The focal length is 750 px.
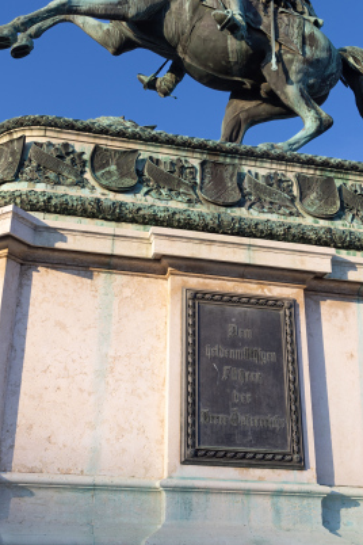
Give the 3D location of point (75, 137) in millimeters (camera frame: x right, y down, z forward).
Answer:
(-1251, -1585, 8675)

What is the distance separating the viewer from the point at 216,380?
24.8 ft

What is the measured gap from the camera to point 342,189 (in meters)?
9.51

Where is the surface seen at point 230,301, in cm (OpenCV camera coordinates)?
(52, 30, 793)

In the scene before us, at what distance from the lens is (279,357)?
7851mm

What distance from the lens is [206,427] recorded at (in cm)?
739

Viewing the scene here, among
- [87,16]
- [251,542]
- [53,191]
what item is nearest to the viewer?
[251,542]

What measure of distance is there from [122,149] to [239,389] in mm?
3136

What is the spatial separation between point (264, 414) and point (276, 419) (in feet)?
0.46

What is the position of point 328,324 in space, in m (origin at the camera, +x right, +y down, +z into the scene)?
(1.65, 0.58, 8.44)

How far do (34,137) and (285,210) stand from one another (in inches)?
123

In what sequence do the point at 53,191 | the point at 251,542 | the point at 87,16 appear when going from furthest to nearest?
the point at 87,16, the point at 53,191, the point at 251,542

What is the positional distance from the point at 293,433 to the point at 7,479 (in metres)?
2.81

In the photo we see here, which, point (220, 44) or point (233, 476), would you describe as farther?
point (220, 44)

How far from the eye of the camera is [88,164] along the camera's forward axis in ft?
28.0

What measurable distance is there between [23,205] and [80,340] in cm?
158

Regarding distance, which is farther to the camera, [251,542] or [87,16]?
[87,16]

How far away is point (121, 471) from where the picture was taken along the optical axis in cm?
722

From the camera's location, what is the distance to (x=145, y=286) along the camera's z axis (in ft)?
26.1

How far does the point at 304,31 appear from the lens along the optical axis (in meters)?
10.5

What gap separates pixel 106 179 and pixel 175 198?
830 millimetres

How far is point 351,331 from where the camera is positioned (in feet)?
27.9
